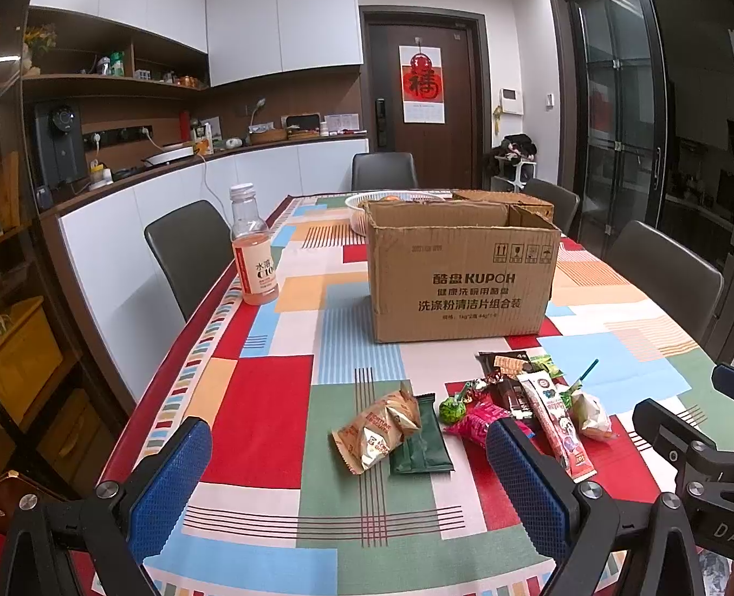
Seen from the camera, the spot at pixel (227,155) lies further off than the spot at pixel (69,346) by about 1.1 meters.
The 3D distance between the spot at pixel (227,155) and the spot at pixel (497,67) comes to 2.1 meters.
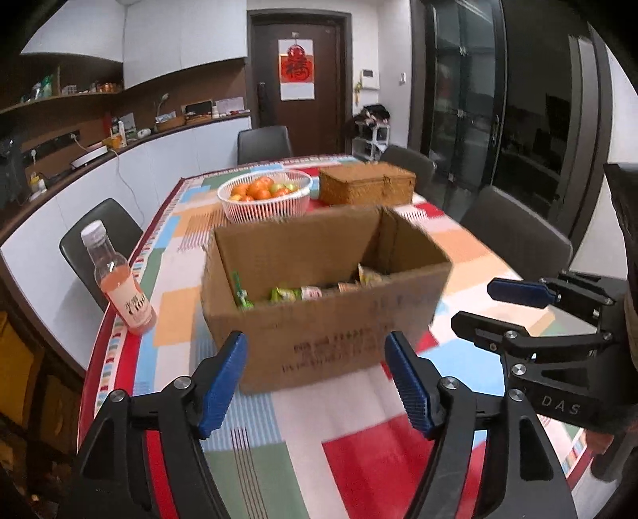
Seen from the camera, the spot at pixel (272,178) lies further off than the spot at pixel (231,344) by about 0.6 meters.
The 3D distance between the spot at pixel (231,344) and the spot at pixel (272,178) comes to 0.7 meters.
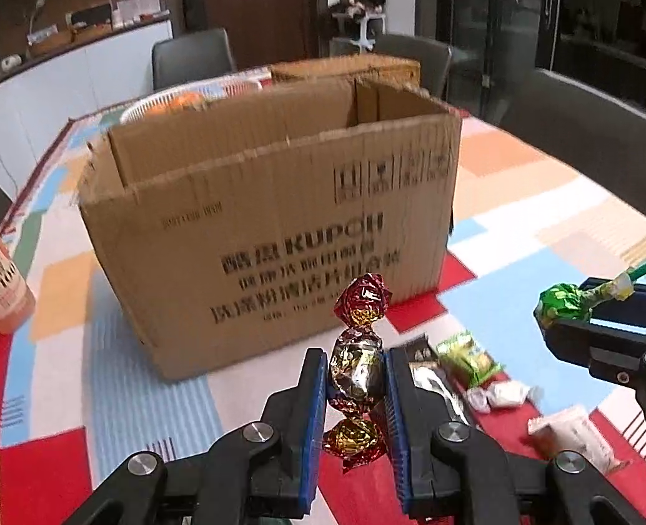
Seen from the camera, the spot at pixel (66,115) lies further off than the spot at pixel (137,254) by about 1.4 meters.
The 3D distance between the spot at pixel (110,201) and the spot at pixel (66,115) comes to 2.0 meters.
